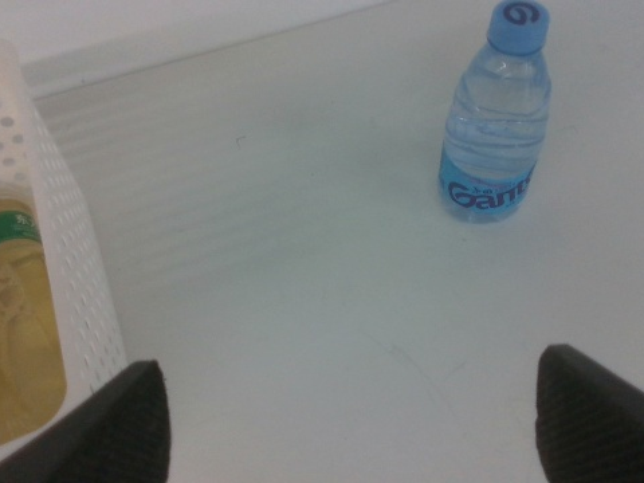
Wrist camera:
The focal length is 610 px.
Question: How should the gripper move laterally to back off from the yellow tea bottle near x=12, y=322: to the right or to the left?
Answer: Right

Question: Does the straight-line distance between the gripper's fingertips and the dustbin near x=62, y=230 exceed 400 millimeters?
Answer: No

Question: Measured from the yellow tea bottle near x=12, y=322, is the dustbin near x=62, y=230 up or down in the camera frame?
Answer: Up

